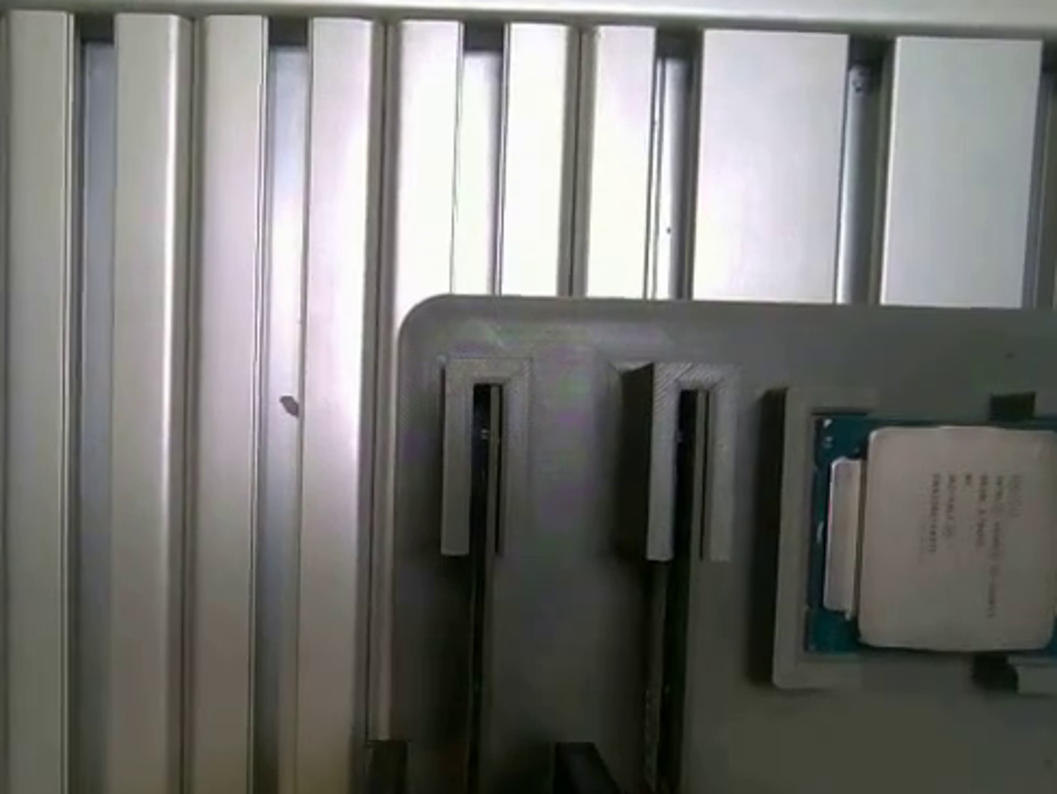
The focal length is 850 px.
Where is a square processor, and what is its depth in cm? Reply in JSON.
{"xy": [947, 541], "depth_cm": 15.8}
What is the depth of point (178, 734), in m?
0.185
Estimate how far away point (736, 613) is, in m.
0.172
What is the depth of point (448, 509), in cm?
15.6
